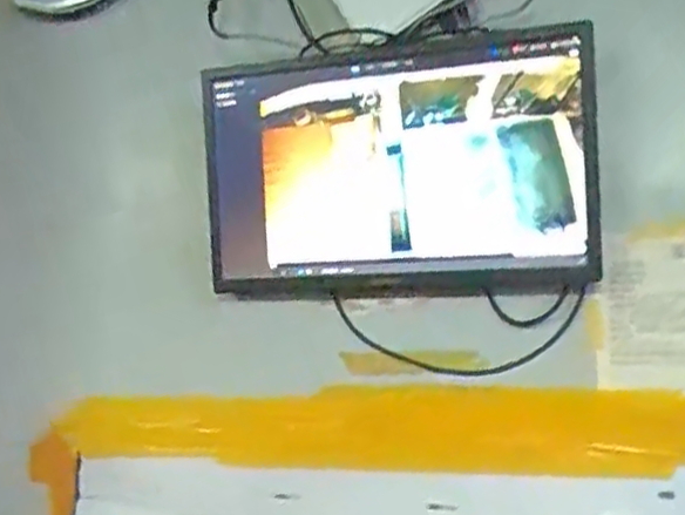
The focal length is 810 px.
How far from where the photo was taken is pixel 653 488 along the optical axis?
94.6 centimetres

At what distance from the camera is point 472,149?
3.297ft

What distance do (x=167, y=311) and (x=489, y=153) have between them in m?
0.517

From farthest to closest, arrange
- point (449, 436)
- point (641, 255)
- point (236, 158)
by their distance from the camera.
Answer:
1. point (236, 158)
2. point (449, 436)
3. point (641, 255)

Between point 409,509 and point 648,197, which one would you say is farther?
point 409,509

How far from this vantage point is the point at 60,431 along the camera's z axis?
1.187 meters

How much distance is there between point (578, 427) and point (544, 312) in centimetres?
14.5

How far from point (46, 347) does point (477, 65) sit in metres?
0.762

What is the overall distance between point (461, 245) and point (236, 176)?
34.4cm

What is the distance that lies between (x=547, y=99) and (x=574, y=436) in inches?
16.09

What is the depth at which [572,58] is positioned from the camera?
952 millimetres

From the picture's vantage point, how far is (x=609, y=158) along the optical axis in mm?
959

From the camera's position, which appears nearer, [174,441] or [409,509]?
[409,509]

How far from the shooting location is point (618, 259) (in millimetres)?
946

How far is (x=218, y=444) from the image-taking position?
3.741 feet

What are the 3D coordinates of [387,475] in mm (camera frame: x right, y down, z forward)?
(60, 289, 1065)

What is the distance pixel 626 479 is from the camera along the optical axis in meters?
0.956

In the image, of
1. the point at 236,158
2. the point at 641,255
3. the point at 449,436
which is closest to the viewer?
the point at 641,255

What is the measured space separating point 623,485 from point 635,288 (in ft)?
0.770

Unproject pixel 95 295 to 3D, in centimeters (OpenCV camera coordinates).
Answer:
(-36.4, 5.5, 118.7)

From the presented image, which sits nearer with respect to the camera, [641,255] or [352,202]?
[641,255]

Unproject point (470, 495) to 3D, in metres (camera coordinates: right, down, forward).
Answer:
(0.163, 0.302, 1.023)

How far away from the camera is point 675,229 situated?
939mm
